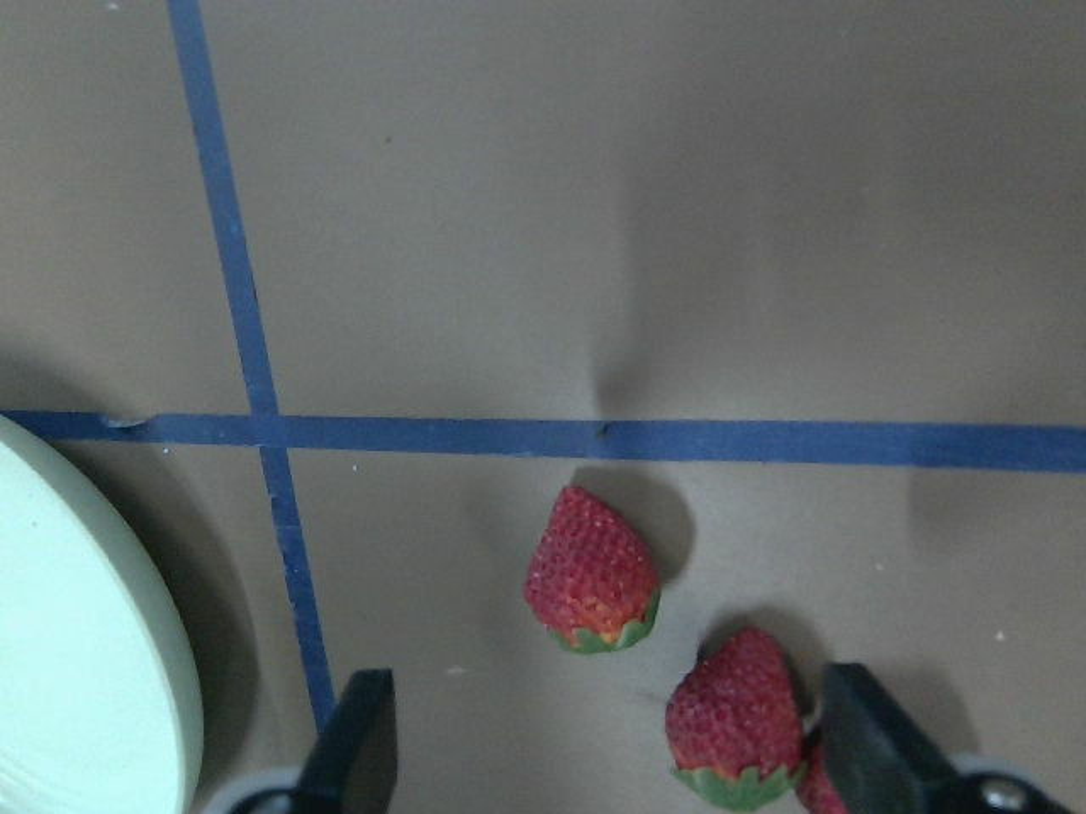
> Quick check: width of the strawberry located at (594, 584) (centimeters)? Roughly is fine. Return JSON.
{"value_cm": 3}
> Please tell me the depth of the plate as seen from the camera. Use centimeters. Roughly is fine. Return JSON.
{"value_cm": 28}
